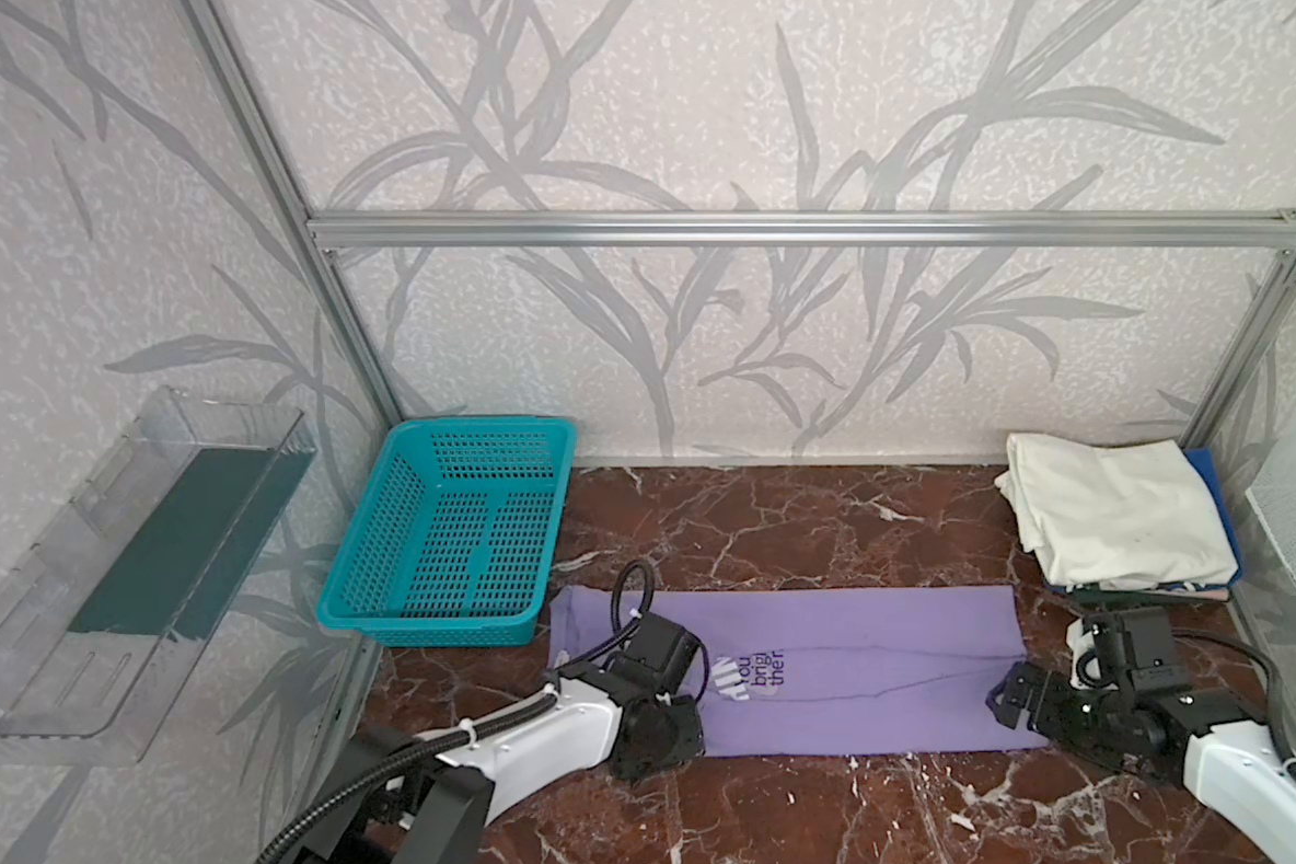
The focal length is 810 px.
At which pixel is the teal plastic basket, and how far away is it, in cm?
(455, 540), 114.3 cm
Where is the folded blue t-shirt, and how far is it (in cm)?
(1203, 457), 121.2 cm
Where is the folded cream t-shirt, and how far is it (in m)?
(1136, 514), 1.061 m
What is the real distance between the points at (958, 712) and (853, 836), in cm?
22.3
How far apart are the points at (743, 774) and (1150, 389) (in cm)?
82.2
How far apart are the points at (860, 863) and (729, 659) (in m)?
0.291
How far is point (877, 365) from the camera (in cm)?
116.4
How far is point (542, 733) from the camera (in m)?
0.566
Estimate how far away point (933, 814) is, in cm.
89.4
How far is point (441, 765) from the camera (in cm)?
49.3
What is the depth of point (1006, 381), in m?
1.185
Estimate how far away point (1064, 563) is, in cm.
100.9
